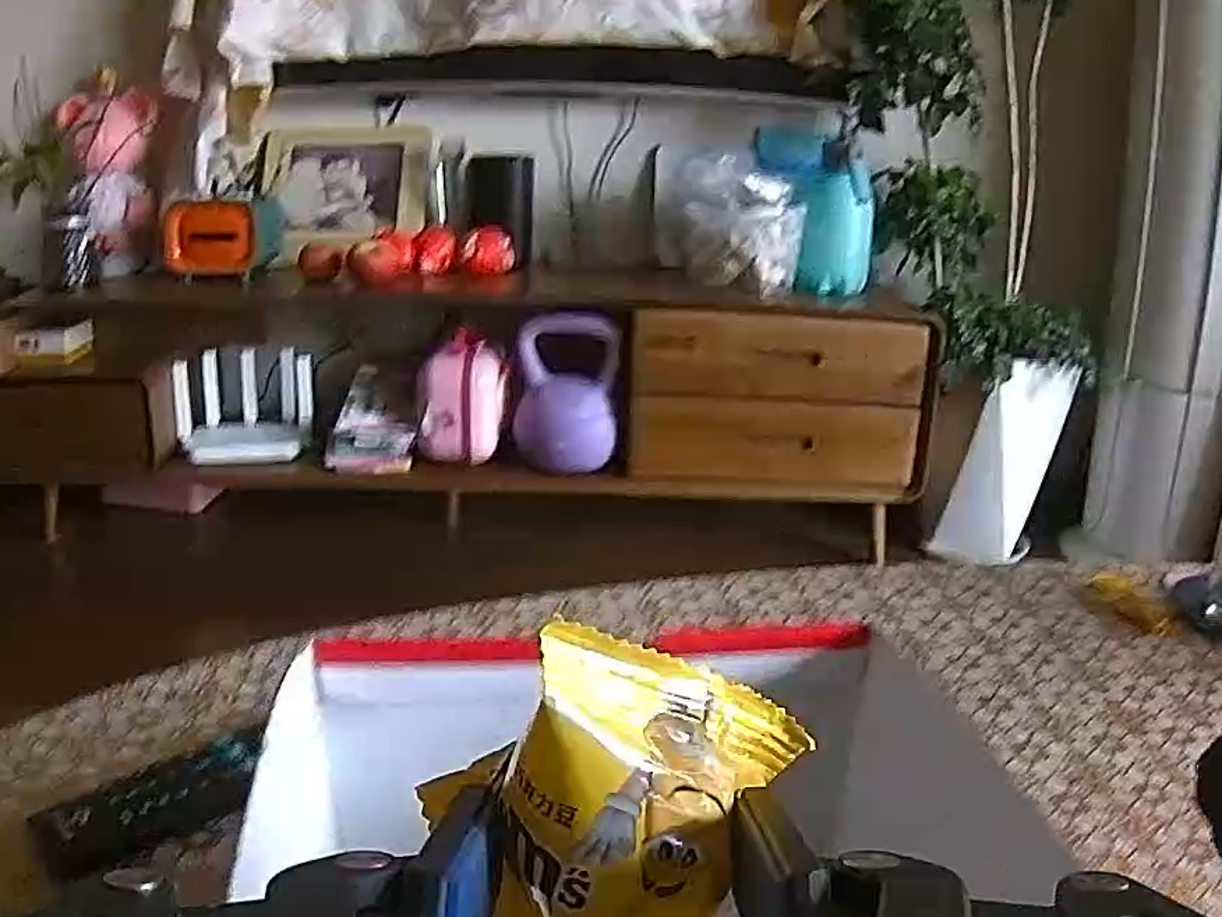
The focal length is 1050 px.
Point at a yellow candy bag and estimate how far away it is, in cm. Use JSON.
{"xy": [622, 780], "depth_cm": 13.5}
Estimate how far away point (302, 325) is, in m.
1.77
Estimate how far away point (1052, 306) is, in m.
1.76
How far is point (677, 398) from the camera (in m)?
1.66
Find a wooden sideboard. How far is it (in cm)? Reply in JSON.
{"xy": [747, 397], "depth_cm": 165.8}
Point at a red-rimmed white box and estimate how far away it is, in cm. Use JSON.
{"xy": [366, 718], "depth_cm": 34.5}
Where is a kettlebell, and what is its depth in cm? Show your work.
Pixel: (568, 429)
Endpoints: (564, 473), (567, 313)
Span in the image = sqrt((567 - 564)^2 + (473 - 313)^2) = 160 px
Physical span: about 26.3 cm
Depth = focal length * physical span / span in the image = 1050 * 26.3 / 160 = 172.6 cm
